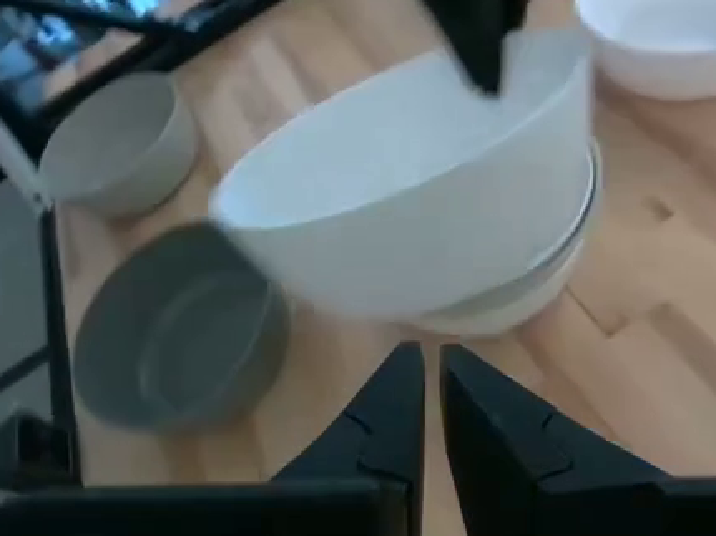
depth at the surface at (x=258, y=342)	33.8cm
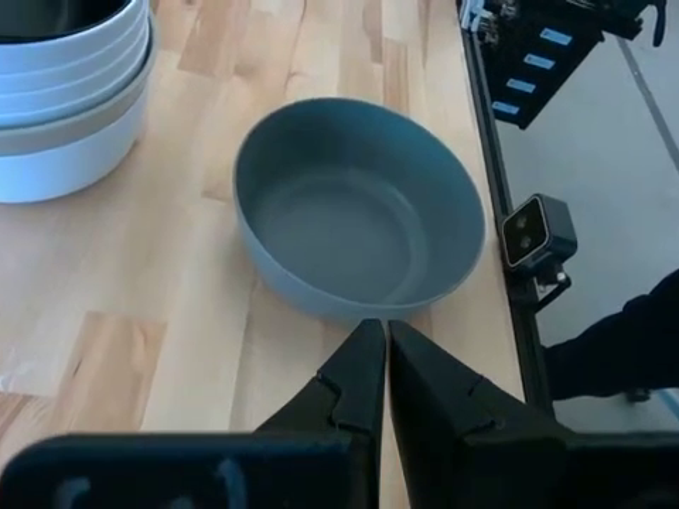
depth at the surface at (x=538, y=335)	35.0cm
